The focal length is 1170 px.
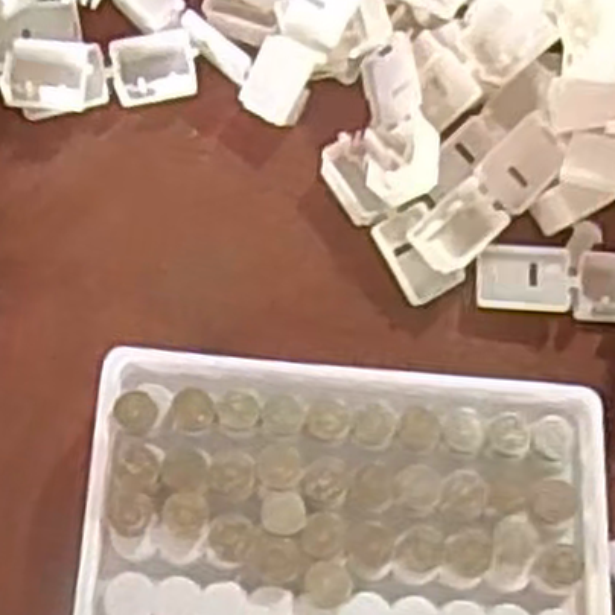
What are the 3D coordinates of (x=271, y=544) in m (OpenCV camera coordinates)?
(-0.009, 0.058, 0.289)

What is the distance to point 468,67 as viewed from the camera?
35.9 centimetres

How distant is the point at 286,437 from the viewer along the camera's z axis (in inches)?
11.90

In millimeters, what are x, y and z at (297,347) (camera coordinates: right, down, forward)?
(-3, 12, 347)

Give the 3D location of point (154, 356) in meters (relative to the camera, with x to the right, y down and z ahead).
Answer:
(-0.040, 0.013, 0.308)

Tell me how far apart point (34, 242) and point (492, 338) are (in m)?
0.140

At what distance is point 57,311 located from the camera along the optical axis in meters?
0.341

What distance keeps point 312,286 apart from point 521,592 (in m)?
0.107

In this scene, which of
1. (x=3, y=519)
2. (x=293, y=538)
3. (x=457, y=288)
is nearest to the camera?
(x=293, y=538)

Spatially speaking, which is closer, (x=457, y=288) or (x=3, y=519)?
(x=3, y=519)

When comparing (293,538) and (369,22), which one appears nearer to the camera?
(293,538)

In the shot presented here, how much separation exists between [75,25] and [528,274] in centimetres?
16.5

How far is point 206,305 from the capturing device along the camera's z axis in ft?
1.140

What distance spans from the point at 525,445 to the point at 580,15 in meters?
0.128

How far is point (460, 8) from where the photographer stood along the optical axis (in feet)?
1.203

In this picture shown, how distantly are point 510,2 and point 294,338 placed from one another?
0.119 metres

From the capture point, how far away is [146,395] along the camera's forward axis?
30.2cm

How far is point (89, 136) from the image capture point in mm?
364

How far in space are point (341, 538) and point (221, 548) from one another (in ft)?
0.097

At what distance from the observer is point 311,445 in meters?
0.303

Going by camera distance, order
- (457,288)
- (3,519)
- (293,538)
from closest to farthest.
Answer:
(293,538) < (3,519) < (457,288)

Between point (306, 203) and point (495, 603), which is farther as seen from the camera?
point (306, 203)

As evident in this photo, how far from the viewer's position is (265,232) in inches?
14.07
